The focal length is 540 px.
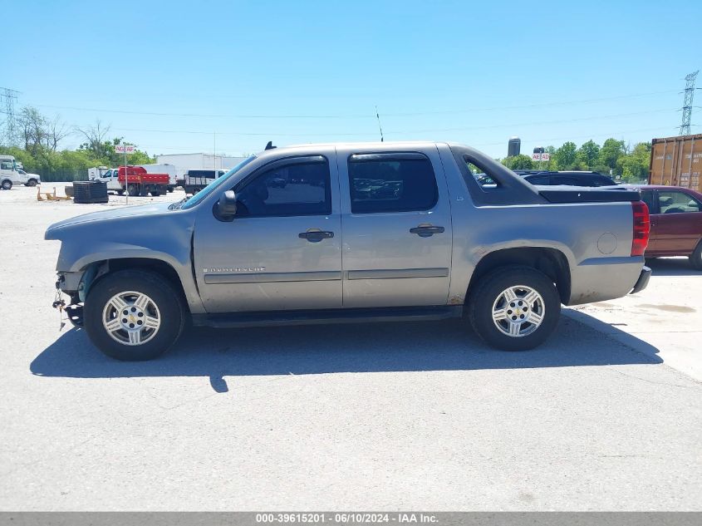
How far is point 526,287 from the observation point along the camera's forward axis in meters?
5.16

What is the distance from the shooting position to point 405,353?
5.26 meters

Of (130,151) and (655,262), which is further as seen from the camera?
(130,151)

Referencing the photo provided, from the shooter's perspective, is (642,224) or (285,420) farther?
(642,224)

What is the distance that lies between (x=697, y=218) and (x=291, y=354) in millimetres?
8358

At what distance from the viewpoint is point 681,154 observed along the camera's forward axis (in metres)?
16.8

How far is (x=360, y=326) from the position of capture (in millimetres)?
6180

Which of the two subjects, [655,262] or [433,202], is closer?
[433,202]

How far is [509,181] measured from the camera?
5254mm

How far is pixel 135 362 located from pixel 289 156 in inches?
94.0

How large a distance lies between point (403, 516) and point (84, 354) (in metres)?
3.79

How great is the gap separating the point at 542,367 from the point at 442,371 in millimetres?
922

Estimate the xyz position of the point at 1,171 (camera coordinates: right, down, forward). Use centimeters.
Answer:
(-3099, -810, 4812)

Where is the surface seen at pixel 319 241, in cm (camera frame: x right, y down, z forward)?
(-29, -20, 495)

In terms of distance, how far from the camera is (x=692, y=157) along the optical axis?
1634cm

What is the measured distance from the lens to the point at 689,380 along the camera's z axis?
4609 millimetres

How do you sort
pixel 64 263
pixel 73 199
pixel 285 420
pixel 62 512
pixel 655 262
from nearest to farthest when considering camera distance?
pixel 62 512, pixel 285 420, pixel 64 263, pixel 655 262, pixel 73 199

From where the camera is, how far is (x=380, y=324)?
627cm

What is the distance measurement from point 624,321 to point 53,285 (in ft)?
26.8

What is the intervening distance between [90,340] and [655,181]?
18.7m

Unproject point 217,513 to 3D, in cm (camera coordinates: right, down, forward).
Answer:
(-69, 129, 281)

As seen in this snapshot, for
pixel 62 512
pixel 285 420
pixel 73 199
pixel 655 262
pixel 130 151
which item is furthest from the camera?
pixel 73 199

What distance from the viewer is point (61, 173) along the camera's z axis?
256 feet
